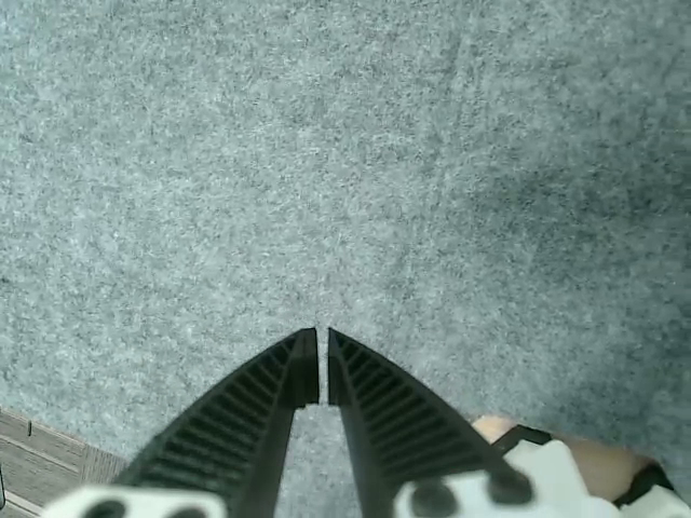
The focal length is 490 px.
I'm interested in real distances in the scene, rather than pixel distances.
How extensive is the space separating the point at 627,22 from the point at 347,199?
5.17 inches

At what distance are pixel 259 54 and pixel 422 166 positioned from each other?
0.09 metres

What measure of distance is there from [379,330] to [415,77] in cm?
11.4

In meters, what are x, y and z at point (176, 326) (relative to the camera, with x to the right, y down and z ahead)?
(-0.086, 0.034, 0.252)

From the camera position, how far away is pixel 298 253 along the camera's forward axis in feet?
0.76

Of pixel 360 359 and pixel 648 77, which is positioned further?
pixel 648 77

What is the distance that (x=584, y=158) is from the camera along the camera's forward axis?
0.20m

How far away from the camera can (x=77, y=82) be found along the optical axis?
25.0cm

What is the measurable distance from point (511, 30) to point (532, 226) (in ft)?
0.26

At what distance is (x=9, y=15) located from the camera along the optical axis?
25.6 centimetres

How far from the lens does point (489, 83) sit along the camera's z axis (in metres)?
0.20

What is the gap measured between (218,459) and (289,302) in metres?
0.15

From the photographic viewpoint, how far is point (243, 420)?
9.5 centimetres

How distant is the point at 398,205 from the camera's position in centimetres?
21.8

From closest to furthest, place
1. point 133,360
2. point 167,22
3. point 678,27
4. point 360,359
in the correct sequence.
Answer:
1. point 360,359
2. point 678,27
3. point 167,22
4. point 133,360

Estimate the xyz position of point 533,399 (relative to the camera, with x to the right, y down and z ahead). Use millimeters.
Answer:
(82, 60, 211)

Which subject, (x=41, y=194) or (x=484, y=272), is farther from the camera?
(x=41, y=194)

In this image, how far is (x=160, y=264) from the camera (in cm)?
25.0

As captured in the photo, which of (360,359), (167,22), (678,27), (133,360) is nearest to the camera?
(360,359)

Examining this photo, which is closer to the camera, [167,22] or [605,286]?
[605,286]

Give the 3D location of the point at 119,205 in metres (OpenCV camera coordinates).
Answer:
(-0.115, -0.028, 0.252)

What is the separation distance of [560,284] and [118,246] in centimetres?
21.5

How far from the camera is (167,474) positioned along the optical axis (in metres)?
0.08
